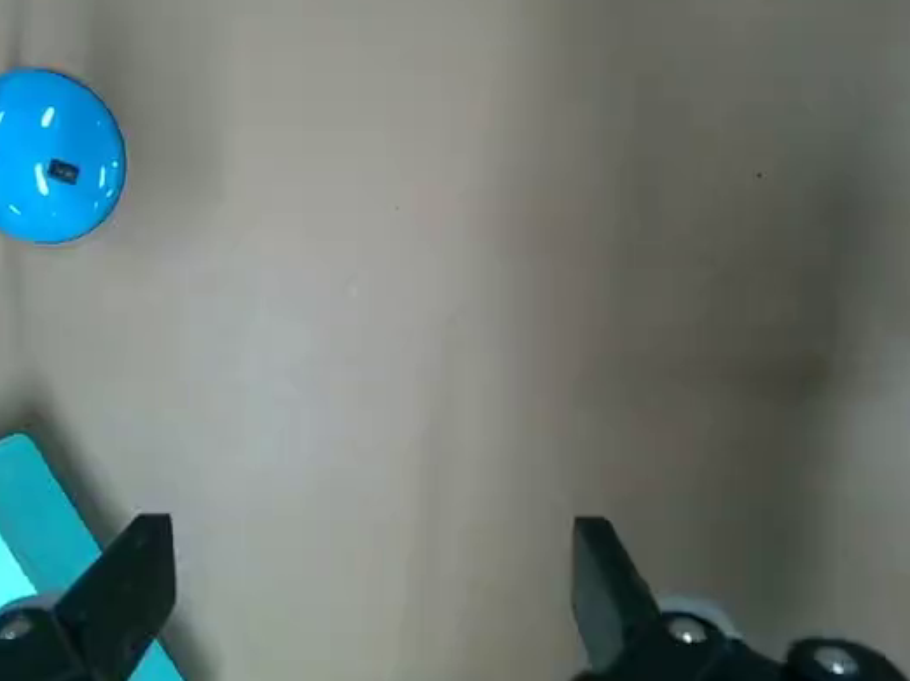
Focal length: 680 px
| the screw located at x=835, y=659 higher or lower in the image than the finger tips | lower |
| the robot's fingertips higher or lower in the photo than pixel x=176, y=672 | higher |
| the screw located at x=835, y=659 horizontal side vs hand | right |
